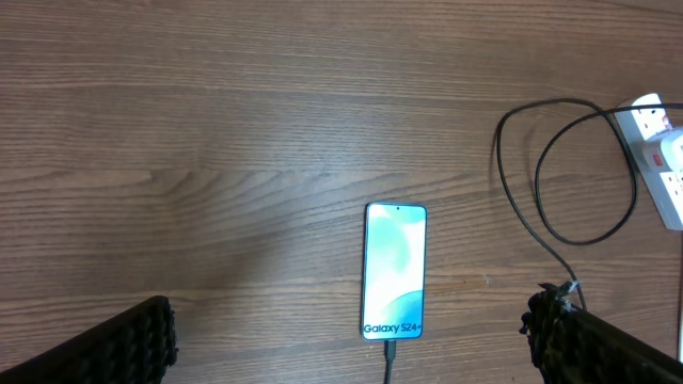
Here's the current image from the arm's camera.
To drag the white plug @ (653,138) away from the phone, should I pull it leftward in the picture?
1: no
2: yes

1

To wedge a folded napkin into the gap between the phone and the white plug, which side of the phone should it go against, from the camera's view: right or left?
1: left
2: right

2

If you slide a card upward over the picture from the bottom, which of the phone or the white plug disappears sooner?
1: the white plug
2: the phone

2

